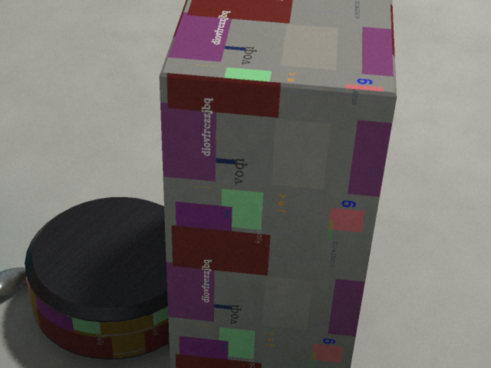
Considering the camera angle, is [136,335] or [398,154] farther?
[398,154]

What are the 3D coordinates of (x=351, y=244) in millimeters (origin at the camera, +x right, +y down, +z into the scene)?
(32, 18, 257)

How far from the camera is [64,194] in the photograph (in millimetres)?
498

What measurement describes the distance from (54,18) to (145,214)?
28.0cm

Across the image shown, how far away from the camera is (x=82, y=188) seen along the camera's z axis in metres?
0.50

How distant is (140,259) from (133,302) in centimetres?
2.8

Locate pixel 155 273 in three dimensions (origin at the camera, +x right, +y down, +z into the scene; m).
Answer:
(-0.042, 0.042, 0.402)

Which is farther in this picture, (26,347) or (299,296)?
(26,347)

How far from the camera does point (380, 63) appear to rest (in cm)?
23.3

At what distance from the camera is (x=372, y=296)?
0.44m

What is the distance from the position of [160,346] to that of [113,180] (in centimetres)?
13.5

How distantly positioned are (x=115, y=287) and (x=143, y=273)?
0.02 m

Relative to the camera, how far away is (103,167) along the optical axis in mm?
518

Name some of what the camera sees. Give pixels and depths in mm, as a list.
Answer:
- can (101,278): 399 mm

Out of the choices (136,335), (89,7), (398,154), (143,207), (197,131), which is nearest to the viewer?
(197,131)

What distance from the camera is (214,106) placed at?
0.23 metres

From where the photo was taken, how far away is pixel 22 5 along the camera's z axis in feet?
2.20

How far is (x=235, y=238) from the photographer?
0.853ft
